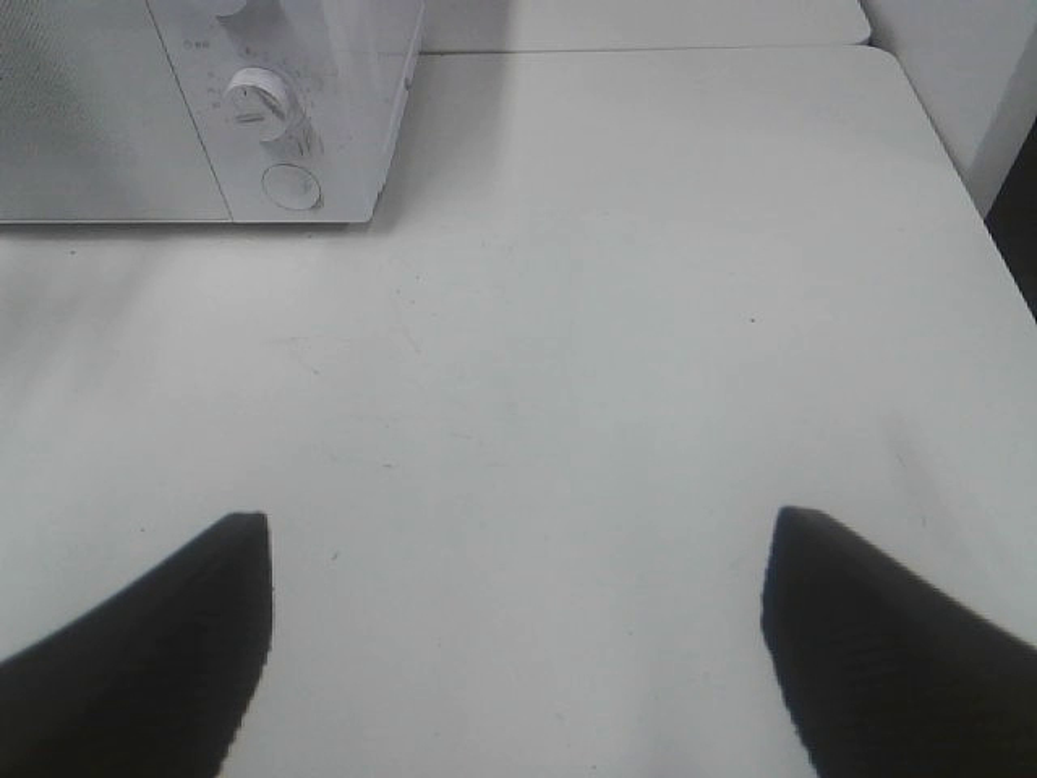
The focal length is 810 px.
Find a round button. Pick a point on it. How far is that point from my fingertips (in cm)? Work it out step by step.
Where the fingertips would meet: at (518, 567), depth ≈ 12.0 cm
Round button: at (289, 185), depth ≈ 50.8 cm
Ahead = object depth - fingertip depth = 50.8 - 12.0 = 38.8 cm
Right of the fingertips ≈ -14.3 cm
Down from the fingertips ≈ -13.9 cm
Distance = sqrt(ahead^2 + right^2 + down^2) = sqrt(38.8^2 + (-14.3)^2 + (-13.9)^2) = 43.6 cm
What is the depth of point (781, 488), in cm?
40.6
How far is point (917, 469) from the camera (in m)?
0.411
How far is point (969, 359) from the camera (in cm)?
45.8
